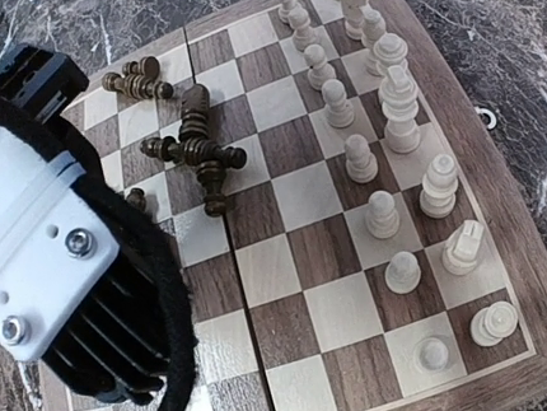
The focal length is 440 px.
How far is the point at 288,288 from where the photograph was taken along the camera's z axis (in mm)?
204

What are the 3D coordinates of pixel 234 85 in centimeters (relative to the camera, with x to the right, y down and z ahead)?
(-2.4, -7.3, 25.8)

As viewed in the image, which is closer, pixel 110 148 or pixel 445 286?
pixel 445 286

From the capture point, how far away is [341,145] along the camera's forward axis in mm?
223

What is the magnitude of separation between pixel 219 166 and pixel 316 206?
0.177 feet

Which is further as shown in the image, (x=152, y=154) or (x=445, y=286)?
(x=152, y=154)

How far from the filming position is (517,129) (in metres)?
0.224

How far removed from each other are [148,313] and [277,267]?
0.123 meters

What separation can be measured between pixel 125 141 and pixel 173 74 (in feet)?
0.181

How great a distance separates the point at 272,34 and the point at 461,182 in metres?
0.149

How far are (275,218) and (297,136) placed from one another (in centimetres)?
4.7

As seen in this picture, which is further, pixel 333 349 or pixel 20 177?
pixel 333 349

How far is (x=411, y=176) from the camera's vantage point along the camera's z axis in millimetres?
207

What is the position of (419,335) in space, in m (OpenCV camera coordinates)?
(0.064, 0.057, 0.179)

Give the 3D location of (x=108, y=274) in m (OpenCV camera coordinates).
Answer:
(-0.036, 0.015, 0.090)

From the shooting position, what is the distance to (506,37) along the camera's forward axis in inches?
9.71

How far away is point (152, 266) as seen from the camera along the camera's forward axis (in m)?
0.093

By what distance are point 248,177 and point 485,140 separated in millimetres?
125

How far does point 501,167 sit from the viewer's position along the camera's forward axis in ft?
0.640

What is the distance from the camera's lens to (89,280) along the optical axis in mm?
88

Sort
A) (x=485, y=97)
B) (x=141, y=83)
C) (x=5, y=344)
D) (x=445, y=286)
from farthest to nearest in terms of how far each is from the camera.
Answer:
1. (x=141, y=83)
2. (x=485, y=97)
3. (x=445, y=286)
4. (x=5, y=344)

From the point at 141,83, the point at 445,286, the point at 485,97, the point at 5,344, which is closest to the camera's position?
the point at 5,344

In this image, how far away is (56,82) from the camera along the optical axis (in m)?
0.125
